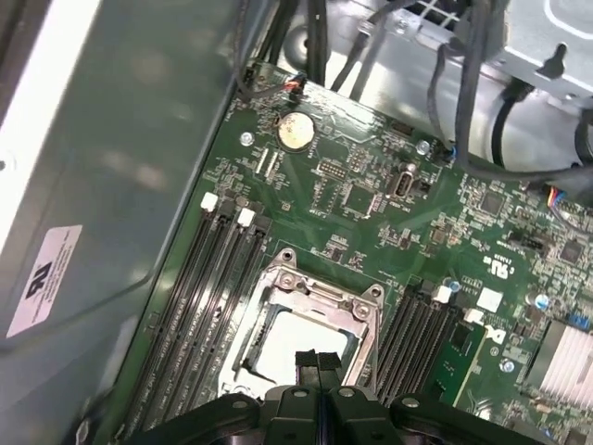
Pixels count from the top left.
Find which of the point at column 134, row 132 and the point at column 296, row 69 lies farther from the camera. The point at column 296, row 69
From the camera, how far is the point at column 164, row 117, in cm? 13.3 cm
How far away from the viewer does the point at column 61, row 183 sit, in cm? 8.8 cm
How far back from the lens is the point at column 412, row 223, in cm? 21.7 cm
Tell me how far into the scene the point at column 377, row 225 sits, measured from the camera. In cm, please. 21.6 cm
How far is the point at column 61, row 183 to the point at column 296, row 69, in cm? 17.2 cm
